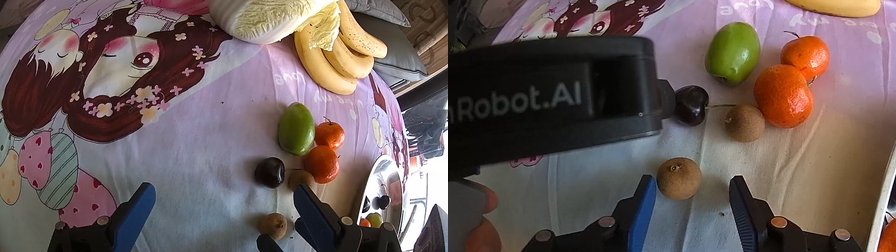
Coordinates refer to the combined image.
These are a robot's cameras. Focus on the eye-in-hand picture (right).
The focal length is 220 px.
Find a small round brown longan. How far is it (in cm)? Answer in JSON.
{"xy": [679, 178], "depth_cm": 11.7}
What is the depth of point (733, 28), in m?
0.14
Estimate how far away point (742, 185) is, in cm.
10.5
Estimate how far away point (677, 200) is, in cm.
13.0
